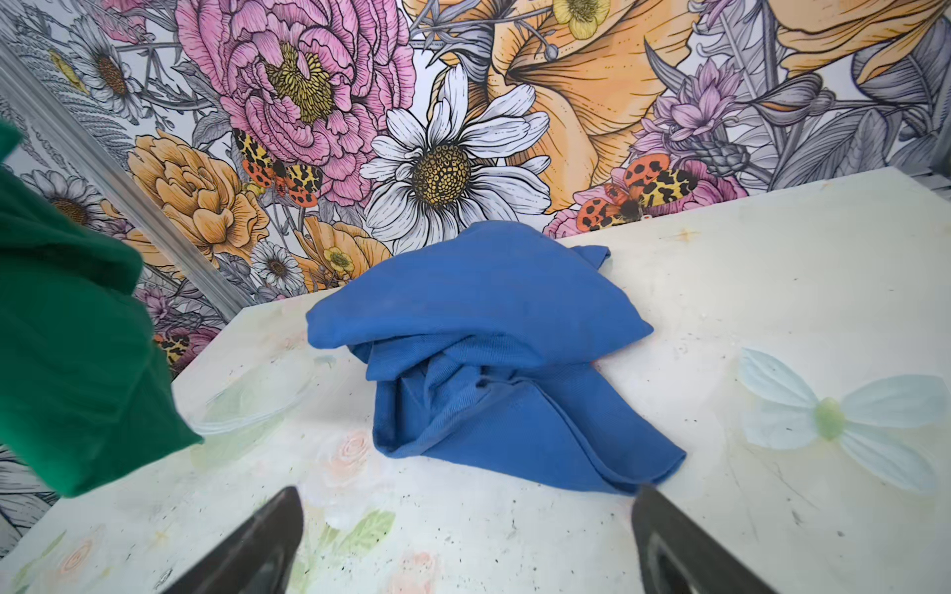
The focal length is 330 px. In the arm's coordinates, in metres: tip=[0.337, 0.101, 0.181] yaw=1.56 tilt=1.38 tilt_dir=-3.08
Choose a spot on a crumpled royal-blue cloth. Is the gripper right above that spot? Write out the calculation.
Crumpled royal-blue cloth: at (489, 318)
Going straight down, the gripper lands: below the image
Error right in the image ≈ -0.008 m
Error up in the image ≈ 0.165 m
Image right, in the arm's axes = (cos(yaw), sin(yaw)) = (cos(1.56), sin(1.56)) = (0.011, 1.000)
Image up, in the arm's axes = (-sin(yaw), cos(yaw)) = (-1.000, 0.011)
Move = error right * image right + error up * image up = -0.008 * (0.011, 1.000) + 0.165 * (-1.000, 0.011) = (-0.165, -0.006) m
Target = tip + move = (0.337, 0.101) + (-0.165, -0.006) = (0.172, 0.095) m
Length of the move = sqrt((-0.165)^2 + (-0.006)^2) = 0.165 m
Lined up (within 0.02 m)? 0.165 >= 0.02, so no
